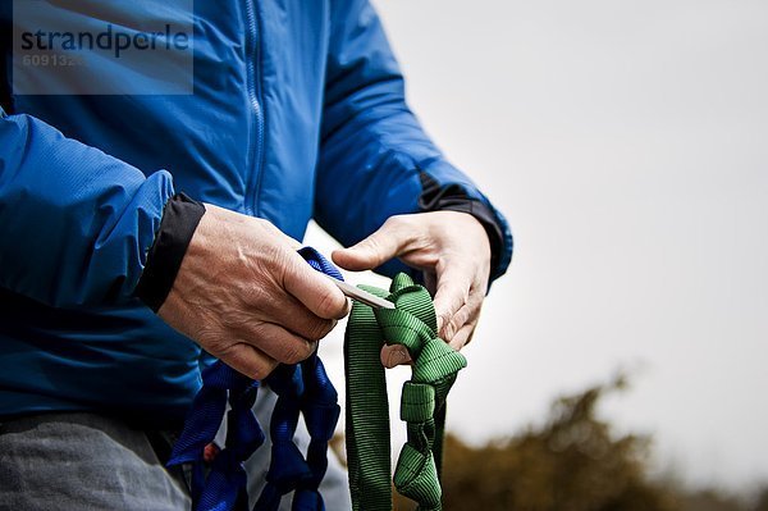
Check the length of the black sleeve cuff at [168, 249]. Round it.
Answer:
3 in
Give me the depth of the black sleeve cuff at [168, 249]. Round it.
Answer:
40 in
